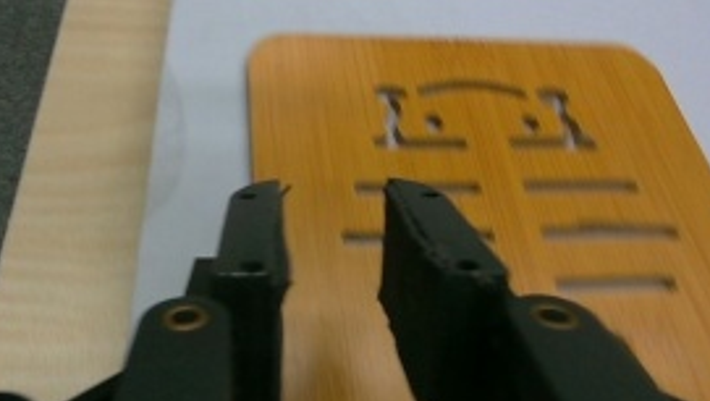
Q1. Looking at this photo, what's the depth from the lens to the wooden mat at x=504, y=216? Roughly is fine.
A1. 6 inches

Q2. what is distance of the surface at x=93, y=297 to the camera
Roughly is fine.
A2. 6 inches

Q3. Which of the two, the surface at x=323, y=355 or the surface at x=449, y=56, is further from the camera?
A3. the surface at x=449, y=56

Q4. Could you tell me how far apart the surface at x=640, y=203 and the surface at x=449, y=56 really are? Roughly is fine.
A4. 3 inches

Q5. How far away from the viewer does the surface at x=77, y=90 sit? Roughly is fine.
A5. 7 inches

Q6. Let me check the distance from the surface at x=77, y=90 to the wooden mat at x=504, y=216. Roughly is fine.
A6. 6 inches

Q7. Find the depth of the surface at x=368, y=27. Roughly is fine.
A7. 8 inches

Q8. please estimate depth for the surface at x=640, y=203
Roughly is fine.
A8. 7 inches

